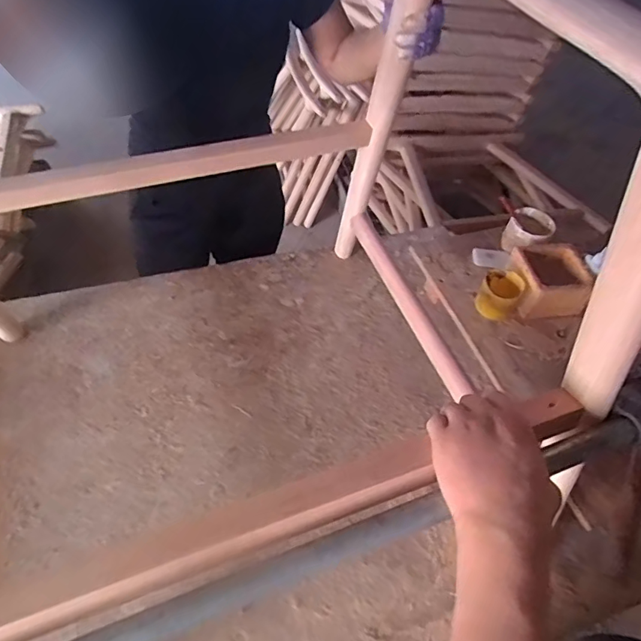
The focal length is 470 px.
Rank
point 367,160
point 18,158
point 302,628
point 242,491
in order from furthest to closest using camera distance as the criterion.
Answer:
1. point 18,158
2. point 367,160
3. point 242,491
4. point 302,628

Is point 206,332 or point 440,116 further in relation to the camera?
point 440,116

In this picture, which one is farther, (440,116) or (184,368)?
(440,116)

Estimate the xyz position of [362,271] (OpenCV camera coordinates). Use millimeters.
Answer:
(92, -106, 1020)

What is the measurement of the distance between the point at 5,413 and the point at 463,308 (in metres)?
0.838

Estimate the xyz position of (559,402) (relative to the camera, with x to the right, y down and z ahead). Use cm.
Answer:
(23.9, 8.2, 46.7)

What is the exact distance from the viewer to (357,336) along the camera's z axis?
2.980 ft

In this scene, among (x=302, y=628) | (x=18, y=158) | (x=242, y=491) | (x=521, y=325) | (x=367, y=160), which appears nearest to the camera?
(x=302, y=628)

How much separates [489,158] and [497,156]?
31mm

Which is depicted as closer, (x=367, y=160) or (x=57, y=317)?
(x=367, y=160)

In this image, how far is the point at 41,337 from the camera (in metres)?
0.859

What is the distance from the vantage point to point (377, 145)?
750 millimetres

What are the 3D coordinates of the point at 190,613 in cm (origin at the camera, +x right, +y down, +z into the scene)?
(-9.6, 21.7, 34.7)

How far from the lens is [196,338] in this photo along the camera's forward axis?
88.6 centimetres

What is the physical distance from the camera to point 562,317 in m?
0.874

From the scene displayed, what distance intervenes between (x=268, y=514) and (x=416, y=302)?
463 millimetres

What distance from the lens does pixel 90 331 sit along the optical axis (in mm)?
884

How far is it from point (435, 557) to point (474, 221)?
1143 mm

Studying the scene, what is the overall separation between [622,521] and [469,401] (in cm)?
38.2

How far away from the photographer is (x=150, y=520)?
2.253ft

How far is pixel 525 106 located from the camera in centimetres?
216.7

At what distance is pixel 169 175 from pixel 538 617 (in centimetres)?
65.9

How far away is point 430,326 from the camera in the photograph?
0.751m
